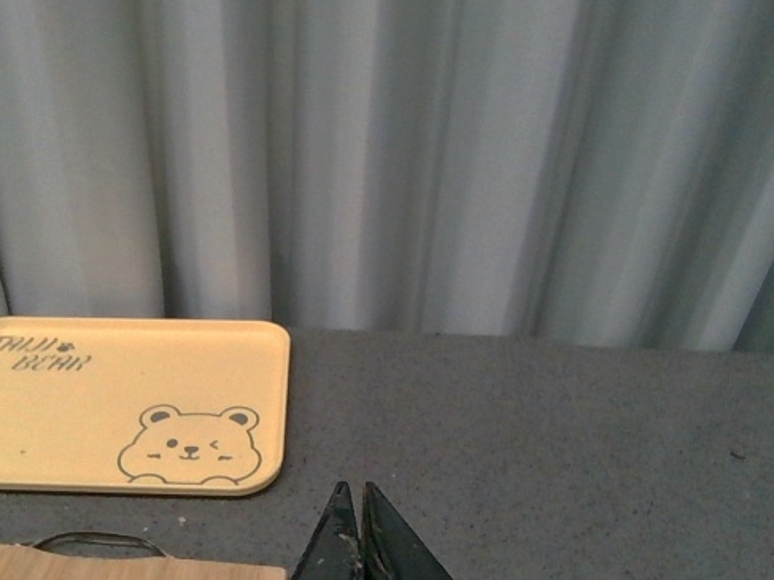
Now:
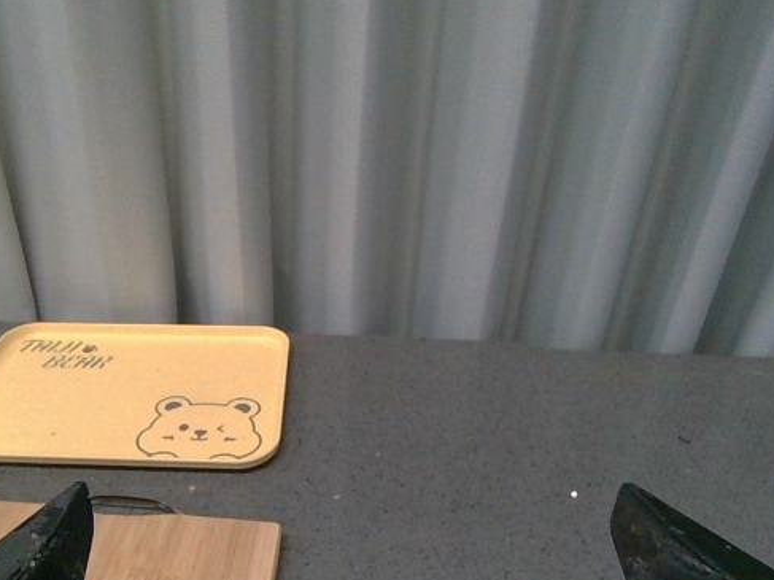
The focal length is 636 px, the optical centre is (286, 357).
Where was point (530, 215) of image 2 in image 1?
[559, 197]
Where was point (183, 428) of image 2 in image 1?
[171, 444]
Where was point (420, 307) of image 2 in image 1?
[433, 298]
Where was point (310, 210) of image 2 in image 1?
[313, 191]
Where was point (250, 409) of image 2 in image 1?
[247, 420]
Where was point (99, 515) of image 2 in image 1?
[73, 558]
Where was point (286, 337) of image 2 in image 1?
[286, 334]
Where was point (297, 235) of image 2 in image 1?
[298, 219]
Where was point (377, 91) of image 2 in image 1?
[392, 54]
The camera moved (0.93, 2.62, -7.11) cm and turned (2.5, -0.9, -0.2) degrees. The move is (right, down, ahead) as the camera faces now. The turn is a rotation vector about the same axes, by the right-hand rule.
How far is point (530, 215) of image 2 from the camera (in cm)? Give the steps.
In image 1: (559, 197)
Lens distortion: small
Without the rotation = (559, 197) rotated by (-2.5, 0.9, 0.2) degrees = (569, 226)
Disparity in x = 569 - 530 = 39 px
Pixels from centre = 569 - 286 = 283 px
Depth = (focal length * move right - pixels from centre * move ahead) / disparity = (636 * 0.93 - 283 * (-7.11)) / 39 = (591.48 - (-2012.13)) / 39 = 2603.61 / 39 = 66.8 cm
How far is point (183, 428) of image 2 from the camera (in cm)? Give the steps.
In image 1: (171, 444)
Lens distortion: small
Without the rotation = (171, 444) rotated by (-2.5, 0.9, 0.2) degrees = (180, 472)
Disparity in y = 472 - 428 = 44 px
Pixels from centre = 472 - 357 = 115 px
Depth = (focal length * move down - pixels from centre * move ahead) / disparity = (636 * 2.62 - 115 * (-7.11)) / 44 = (1666.32 - (-817.65)) / 44 = 2483.97 / 44 = 56.5 cm
